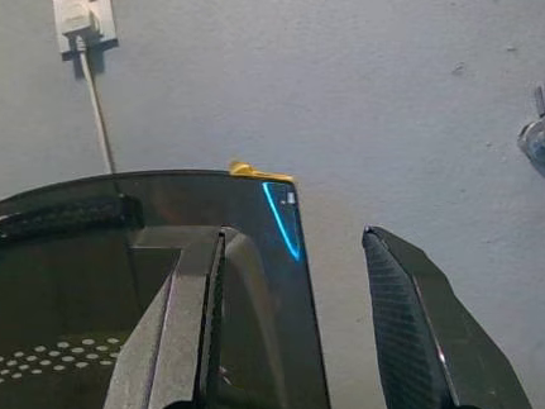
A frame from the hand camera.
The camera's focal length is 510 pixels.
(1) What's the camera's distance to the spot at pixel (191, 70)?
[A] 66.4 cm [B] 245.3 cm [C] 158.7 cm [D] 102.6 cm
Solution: [A] 66.4 cm
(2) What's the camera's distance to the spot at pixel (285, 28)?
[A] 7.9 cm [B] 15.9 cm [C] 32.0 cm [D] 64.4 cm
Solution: [D] 64.4 cm
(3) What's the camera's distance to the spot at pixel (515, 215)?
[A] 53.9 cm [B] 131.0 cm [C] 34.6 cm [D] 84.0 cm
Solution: [A] 53.9 cm
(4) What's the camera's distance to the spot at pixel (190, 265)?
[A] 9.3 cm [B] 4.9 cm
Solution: [A] 9.3 cm
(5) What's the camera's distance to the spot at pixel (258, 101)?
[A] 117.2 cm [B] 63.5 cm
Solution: [B] 63.5 cm
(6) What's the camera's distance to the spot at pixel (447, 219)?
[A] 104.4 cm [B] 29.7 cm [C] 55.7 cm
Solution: [C] 55.7 cm
